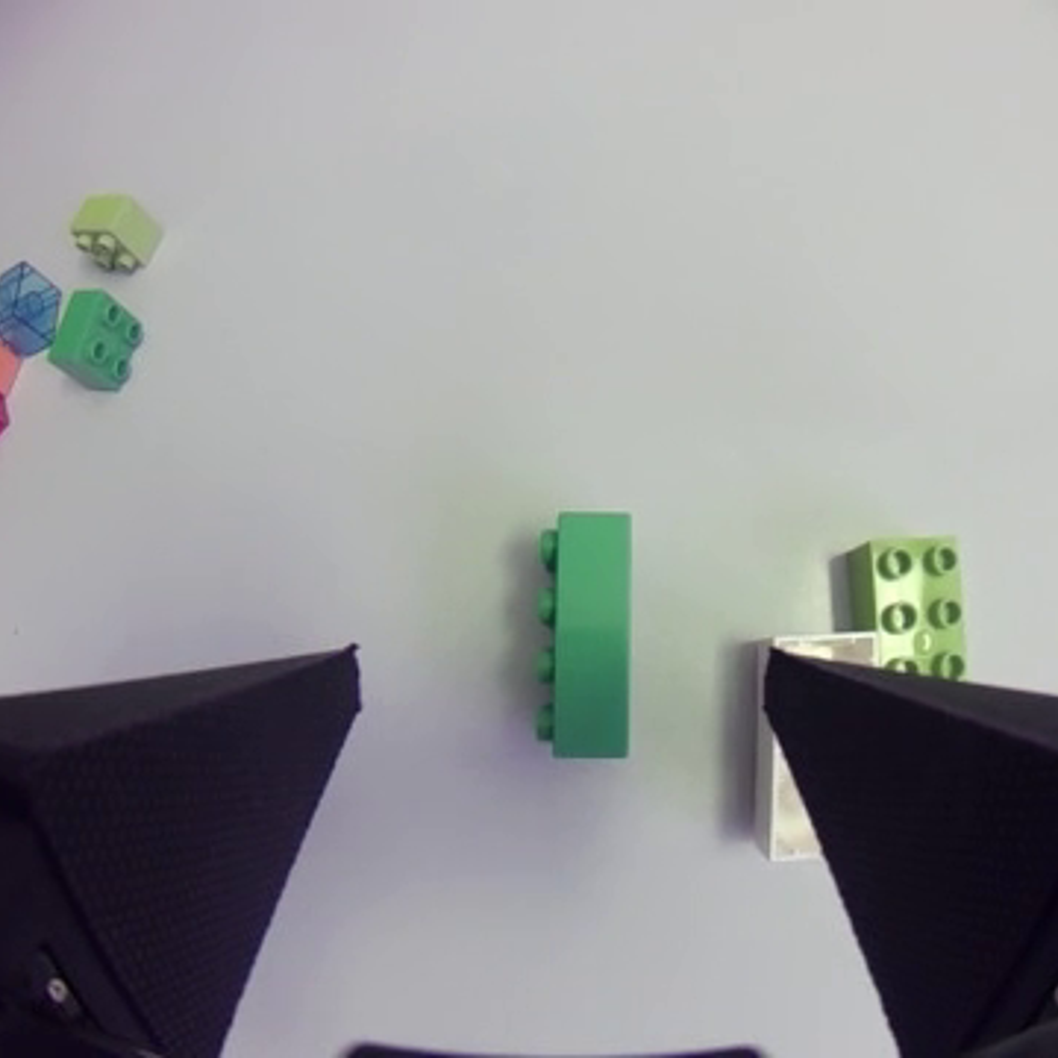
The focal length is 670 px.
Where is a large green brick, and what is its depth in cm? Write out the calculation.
Location: (586, 545)
Opposite edges: (581, 757), (586, 516)
Span in the image = sqrt((586 - 581)^2 + (757 - 516)^2) = 241 px
Actual span ≈ 6.1 cm
Depth = focal length * actual span / span in the image = 670 * 6.1 / 241 = 17.0 cm
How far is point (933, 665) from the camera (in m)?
0.17
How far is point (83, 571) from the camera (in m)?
0.20
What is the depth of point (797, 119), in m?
0.25
